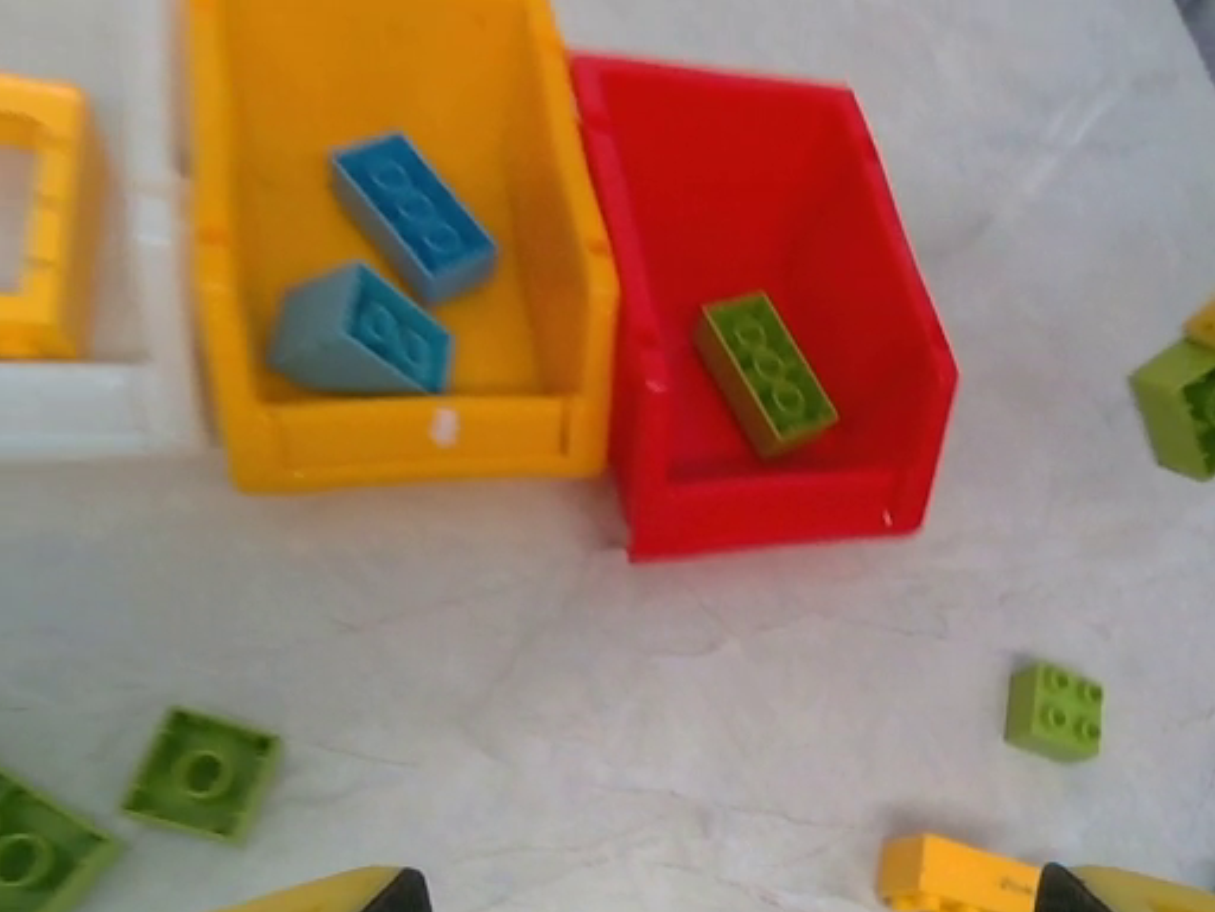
<question>Can you confirm whether the small green square brick at [1057, 708] is narrower than 0.8 in? Answer yes or no.</question>
<answer>no</answer>
<question>How far should the single darker green brick at [767, 369] move left/right, up/down and forward/back, in the camera's frame, to reach where the yellow brick at [959, 877] is? Answer in inches. Positive means right and up and forward.</question>
<answer>[+2.4, -7.3, -2.8]</answer>
<question>The small green square brick at [1057, 708] stays where it is. Does the yellow brick at [959, 877] need to move up or down in the image to get there?</question>
<answer>up</answer>
<question>To end up at the small green square brick at [1057, 708], should the single darker green brick at [767, 369] be nudged left or right?</question>
<answer>right</answer>
